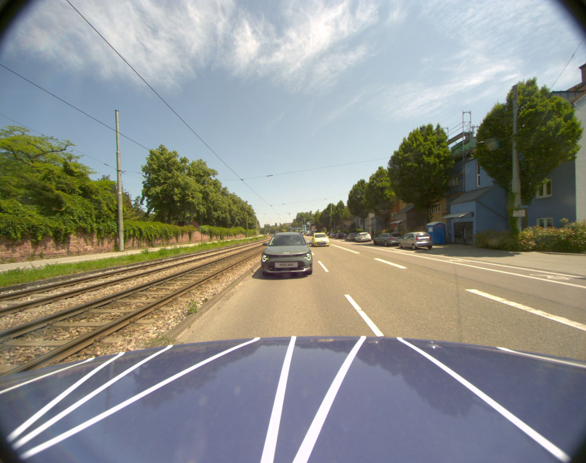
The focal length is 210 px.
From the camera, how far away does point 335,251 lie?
16.5 metres

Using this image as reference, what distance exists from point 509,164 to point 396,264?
11884 mm

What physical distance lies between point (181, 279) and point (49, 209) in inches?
494

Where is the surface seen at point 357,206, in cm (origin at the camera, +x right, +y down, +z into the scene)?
(1359, -586, 4418)

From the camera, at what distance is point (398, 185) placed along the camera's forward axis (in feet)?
78.6

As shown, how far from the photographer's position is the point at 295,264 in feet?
21.8

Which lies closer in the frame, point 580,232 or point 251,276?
point 251,276

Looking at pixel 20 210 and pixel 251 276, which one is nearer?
pixel 251 276

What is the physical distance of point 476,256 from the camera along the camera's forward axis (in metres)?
12.8

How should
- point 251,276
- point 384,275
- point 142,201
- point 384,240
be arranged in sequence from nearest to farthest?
point 384,275 → point 251,276 → point 384,240 → point 142,201

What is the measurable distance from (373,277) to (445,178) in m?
24.7

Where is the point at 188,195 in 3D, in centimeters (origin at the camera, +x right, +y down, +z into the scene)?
(-1619, -583, 3143)

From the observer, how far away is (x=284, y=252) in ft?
23.3

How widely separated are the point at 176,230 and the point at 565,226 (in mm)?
34820

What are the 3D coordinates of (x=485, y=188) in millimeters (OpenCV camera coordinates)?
(16996, -4031, 18306)

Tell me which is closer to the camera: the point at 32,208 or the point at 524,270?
the point at 524,270

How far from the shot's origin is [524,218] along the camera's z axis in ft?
46.4

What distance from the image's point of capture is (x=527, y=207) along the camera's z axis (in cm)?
1400

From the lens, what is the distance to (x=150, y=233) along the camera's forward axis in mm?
20885

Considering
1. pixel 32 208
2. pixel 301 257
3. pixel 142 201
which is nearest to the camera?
pixel 301 257

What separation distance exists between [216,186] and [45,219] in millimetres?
36848

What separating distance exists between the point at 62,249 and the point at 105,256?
6.97 ft

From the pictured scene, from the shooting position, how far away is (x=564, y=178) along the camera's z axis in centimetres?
1363
